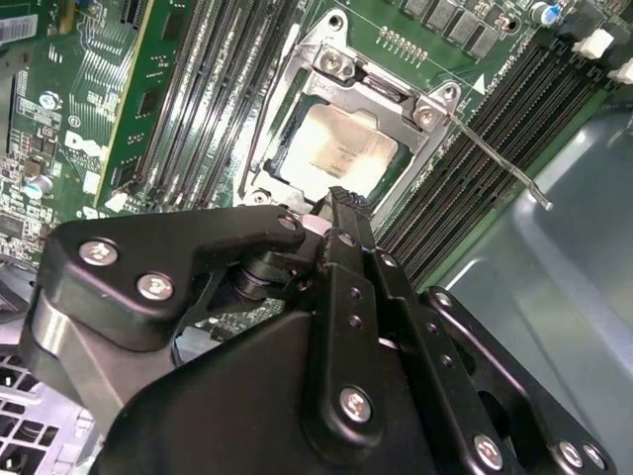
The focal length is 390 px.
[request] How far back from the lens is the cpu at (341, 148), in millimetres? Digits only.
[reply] 172
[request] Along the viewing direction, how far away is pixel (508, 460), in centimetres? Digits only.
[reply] 6.7
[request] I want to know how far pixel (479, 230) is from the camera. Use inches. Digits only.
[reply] 8.1
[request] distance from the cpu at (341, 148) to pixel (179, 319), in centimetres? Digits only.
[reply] 12.0
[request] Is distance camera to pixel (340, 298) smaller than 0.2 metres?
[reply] Yes
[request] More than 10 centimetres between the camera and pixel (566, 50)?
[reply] Yes
